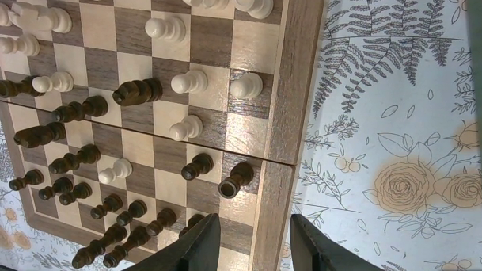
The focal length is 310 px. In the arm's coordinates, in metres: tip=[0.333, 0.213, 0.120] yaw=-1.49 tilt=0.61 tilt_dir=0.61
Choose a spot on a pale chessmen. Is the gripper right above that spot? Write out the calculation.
Pale chessmen: at (122, 167)
Where the gripper would land: (293, 171)
Gap right in the image ≈ -0.144 m
Gap up in the image ≈ -0.007 m
Image right, in the arm's axes = (cos(yaw), sin(yaw)) = (cos(-1.49), sin(-1.49)) = (0.081, -0.997)
Image up, in the arm's axes = (-sin(yaw), cos(yaw)) = (0.997, 0.081)
Move = gap right · image right + gap up · image up = -0.144 · (0.081, -0.997) + (-0.007) · (0.997, 0.081) = (-0.019, 0.143) m
Goal = tip + move = (0.333, 0.213) + (-0.019, 0.143) = (0.314, 0.356) m
Distance to move = √((-0.019)² + 0.143²) = 0.144 m
Lined up (within 0.02 m)? 0.144 ≥ 0.02, so no
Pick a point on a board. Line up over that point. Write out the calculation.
Board: at (106, 51)
Where the gripper would land: (293, 171)
Gap right in the image ≈ -0.146 m
Gap up in the image ≈ 0.083 m
Image right, in the arm's axes = (cos(yaw), sin(yaw)) = (cos(-1.49), sin(-1.49)) = (0.081, -0.997)
Image up, in the arm's axes = (-sin(yaw), cos(yaw)) = (0.997, 0.081)
Move = gap right · image right + gap up · image up = -0.146 · (0.081, -0.997) + 0.083 · (0.997, 0.081) = (0.071, 0.152) m
Goal = tip + move = (0.333, 0.213) + (0.071, 0.152) = (0.404, 0.365) m
Distance to move = √(0.071² + 0.152²) = 0.168 m
Lined up already (within 0.02 m)? 0.168 ≥ 0.02, so no
